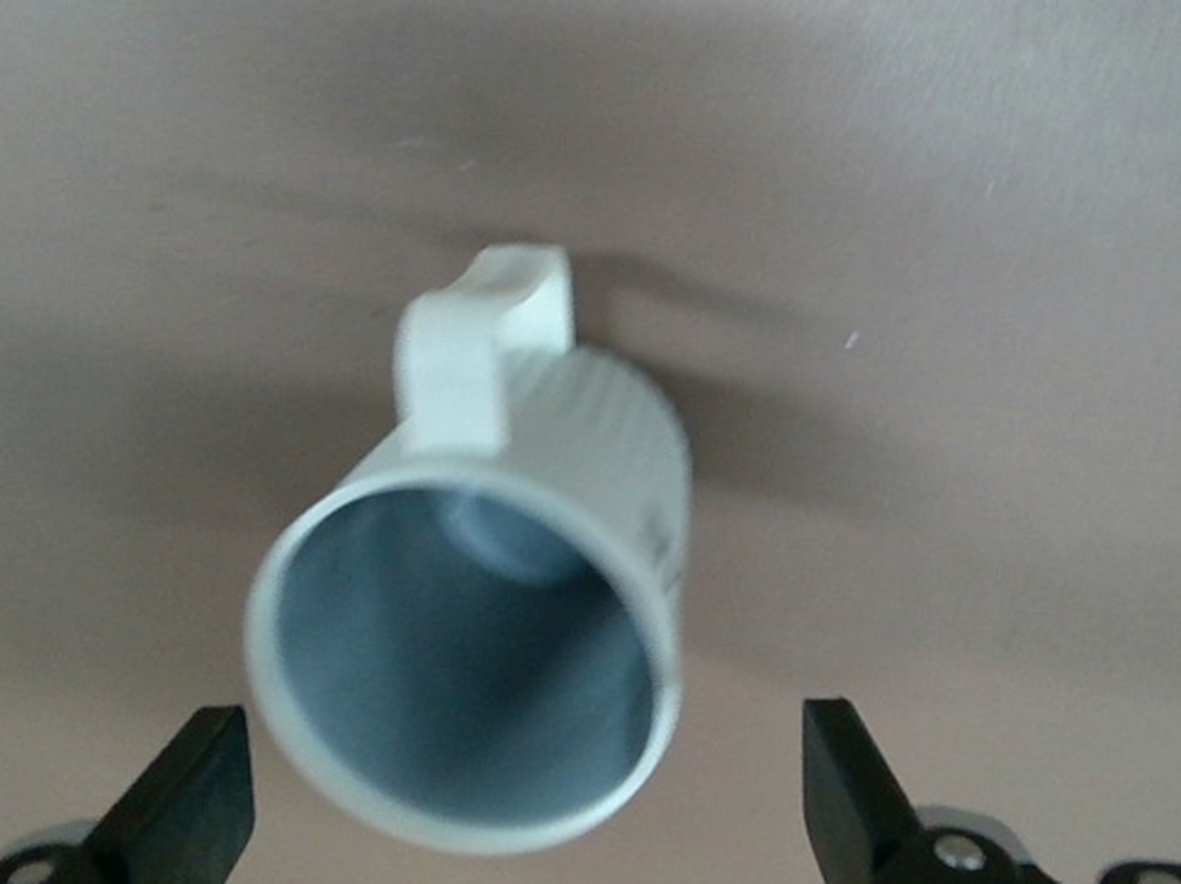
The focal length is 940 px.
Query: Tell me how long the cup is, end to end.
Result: 4.8 inches.
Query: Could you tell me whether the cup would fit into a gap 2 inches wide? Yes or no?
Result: No.
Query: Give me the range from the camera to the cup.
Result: 9.7 inches.
